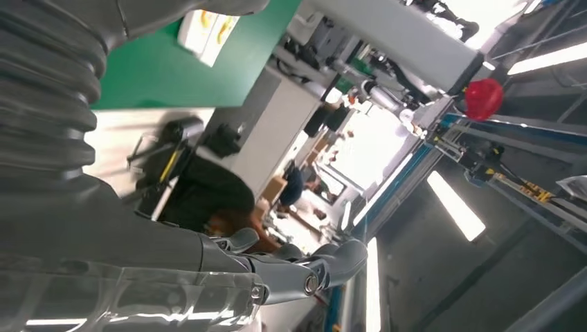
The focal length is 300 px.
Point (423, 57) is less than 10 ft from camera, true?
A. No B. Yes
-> B
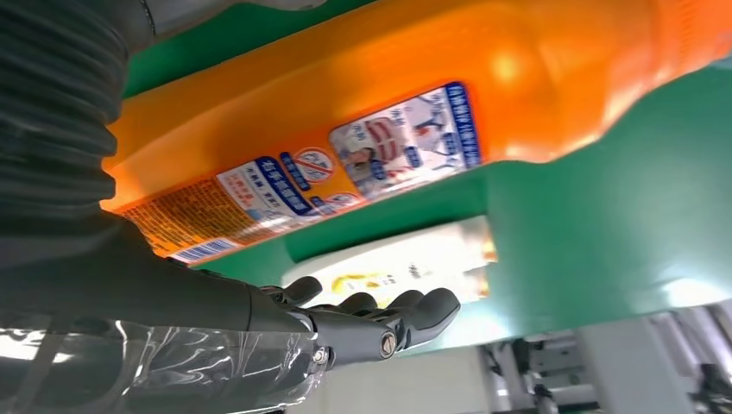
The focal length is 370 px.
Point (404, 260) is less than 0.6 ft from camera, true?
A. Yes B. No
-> B
